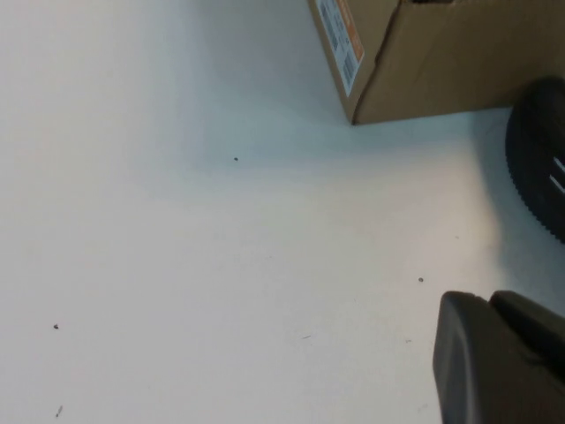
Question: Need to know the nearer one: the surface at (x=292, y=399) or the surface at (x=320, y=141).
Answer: The surface at (x=292, y=399) is closer.

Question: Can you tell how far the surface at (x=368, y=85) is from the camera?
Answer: Depth: 39.5 centimetres.

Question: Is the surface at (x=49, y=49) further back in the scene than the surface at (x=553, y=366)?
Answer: yes

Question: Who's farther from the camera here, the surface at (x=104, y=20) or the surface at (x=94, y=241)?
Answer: The more distant is the surface at (x=104, y=20).

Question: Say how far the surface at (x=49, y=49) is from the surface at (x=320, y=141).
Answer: Just about 22.9 centimetres.

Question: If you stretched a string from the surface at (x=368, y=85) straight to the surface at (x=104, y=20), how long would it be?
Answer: It comes to 23.1 centimetres.

